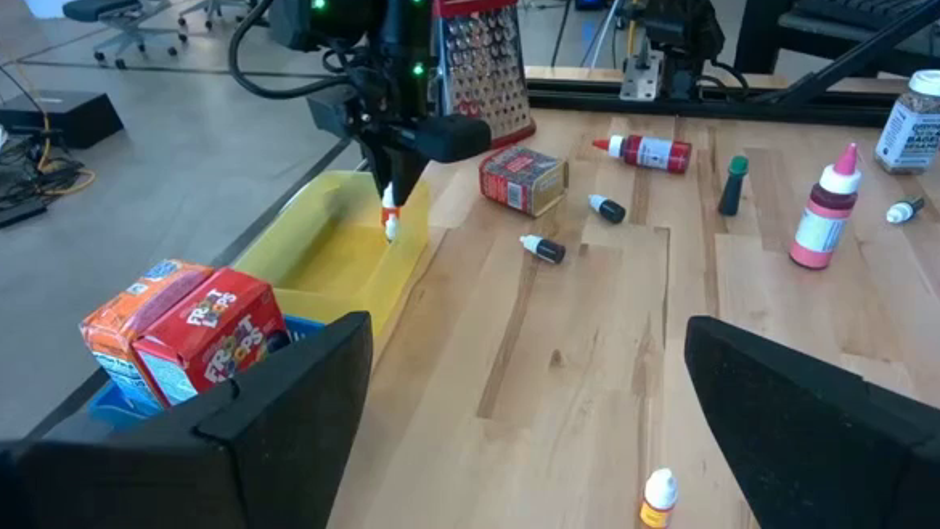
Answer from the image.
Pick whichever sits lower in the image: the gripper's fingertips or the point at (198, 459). the point at (198, 459)
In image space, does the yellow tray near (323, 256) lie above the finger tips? yes
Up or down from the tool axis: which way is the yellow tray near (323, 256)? down
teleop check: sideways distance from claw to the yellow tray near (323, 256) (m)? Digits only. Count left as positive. 0.161
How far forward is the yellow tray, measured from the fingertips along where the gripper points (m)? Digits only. 0.356
